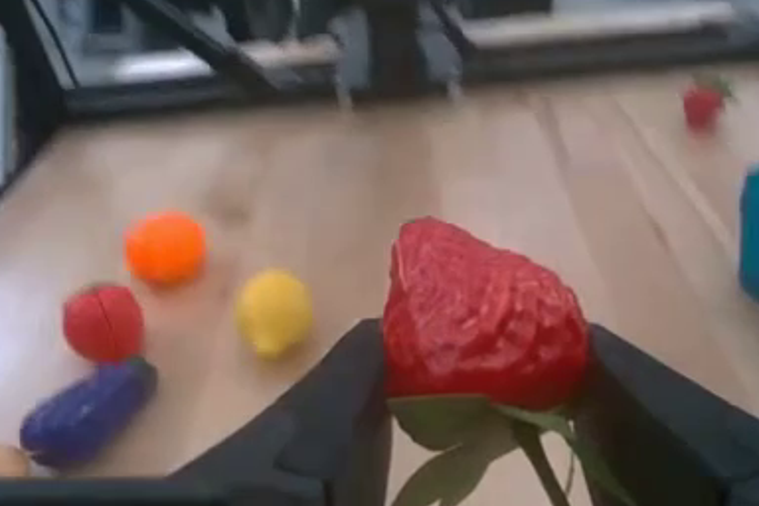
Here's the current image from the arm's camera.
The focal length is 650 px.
I need to know which of the lemon at pixel (x=273, y=311) and the red strawberry at pixel (x=483, y=319) is farther from the camera.
1. the red strawberry
2. the lemon
2
need width of the lemon at pixel (x=273, y=311)
1. 207 mm
2. 43 mm
3. 95 mm
4. 20 mm
2
What distance separates the lemon at pixel (x=273, y=311) from the red strawberry at pixel (x=483, y=319)?
1. 279 mm
2. 554 mm
1
